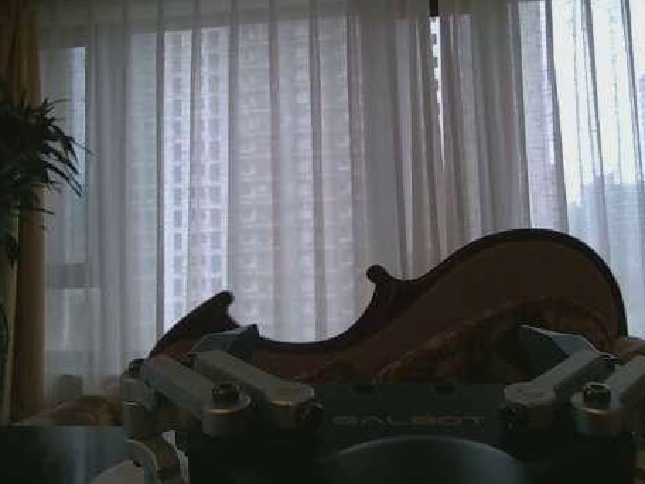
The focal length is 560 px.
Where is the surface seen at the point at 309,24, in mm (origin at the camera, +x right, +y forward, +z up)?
(-64, 2569, 1029)

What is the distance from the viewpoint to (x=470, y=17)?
2.451 m

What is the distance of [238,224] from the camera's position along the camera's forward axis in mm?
2603

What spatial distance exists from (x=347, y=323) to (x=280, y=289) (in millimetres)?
340

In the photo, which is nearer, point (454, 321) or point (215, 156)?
point (454, 321)

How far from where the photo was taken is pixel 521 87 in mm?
2400

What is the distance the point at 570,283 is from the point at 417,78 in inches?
48.00

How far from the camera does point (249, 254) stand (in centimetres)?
258.9

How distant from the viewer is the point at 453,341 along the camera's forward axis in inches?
62.94

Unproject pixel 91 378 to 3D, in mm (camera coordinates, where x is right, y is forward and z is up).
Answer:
(-1083, 2722, -638)

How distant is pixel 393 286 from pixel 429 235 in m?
0.630

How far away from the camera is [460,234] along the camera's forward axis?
2.411 metres

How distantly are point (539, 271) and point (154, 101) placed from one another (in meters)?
1.949

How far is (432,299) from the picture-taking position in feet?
6.005

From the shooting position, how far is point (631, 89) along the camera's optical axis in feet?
7.539

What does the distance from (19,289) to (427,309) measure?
1.968m

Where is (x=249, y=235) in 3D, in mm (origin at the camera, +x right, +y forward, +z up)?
(-333, 2591, 34)

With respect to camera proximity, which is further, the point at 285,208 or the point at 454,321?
the point at 285,208

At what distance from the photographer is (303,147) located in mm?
2557

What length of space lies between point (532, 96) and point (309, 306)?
4.525ft
